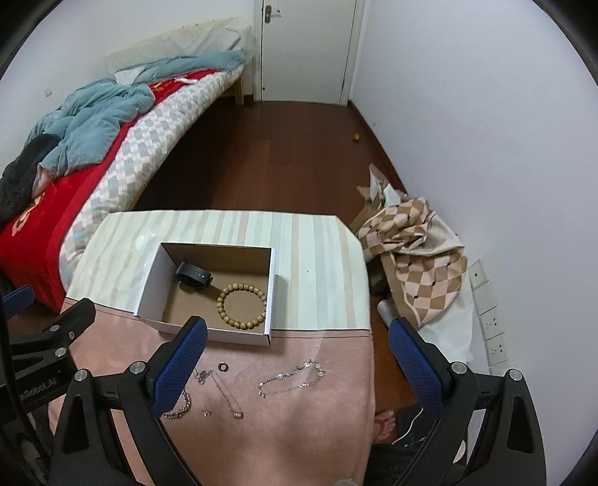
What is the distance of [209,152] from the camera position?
4.234ft

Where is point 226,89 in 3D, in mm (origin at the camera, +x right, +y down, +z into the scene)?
(-461, -1066, 1159)

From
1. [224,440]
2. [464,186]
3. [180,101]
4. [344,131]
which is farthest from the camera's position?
[344,131]

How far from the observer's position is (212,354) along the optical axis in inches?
11.08

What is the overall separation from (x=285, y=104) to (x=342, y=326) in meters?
2.15

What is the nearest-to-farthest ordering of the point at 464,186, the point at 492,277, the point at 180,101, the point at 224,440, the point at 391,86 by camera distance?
the point at 224,440
the point at 492,277
the point at 464,186
the point at 180,101
the point at 391,86

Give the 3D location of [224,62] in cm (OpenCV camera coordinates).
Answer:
(-51.0, -134.2, 113.7)

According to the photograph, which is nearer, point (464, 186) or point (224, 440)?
point (224, 440)

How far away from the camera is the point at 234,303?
327mm

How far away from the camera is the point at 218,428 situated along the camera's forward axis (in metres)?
0.22

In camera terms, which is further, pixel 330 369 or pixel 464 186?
pixel 464 186

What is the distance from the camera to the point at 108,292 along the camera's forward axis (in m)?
0.31

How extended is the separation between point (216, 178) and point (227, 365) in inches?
43.12

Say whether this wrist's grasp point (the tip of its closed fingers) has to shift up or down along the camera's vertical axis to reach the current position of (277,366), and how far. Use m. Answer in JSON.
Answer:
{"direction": "down", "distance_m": 0.113}

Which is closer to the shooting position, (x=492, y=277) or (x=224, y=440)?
(x=224, y=440)

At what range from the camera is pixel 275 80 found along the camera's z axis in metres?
1.70

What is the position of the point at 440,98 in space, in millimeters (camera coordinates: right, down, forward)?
(607, -660, 668)

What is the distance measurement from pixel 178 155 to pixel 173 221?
3.825ft

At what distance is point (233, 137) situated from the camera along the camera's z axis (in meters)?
1.42

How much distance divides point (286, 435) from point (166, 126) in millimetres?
937

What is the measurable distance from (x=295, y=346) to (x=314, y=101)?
2297 millimetres

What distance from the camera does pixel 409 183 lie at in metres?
1.05

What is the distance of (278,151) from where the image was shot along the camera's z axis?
1.32m

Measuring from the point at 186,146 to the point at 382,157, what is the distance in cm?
132.6

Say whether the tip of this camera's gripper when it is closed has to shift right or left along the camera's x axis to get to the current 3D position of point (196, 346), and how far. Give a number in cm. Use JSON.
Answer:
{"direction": "left", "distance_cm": 4.7}

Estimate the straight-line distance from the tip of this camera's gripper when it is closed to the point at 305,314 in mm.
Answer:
204

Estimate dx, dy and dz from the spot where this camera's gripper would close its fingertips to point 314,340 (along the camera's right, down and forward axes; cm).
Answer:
(2.2, 8.4, 17.5)
